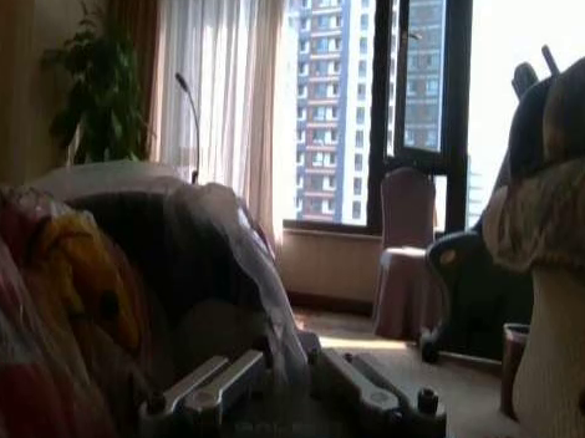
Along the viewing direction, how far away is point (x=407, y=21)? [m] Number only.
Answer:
3.072
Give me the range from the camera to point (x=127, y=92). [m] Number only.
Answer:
2.958
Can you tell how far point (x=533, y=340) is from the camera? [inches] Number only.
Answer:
51.7
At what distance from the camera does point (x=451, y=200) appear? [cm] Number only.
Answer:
321.5
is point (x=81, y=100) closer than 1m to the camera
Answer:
Nope.
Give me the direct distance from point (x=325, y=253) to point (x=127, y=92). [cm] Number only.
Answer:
178.8
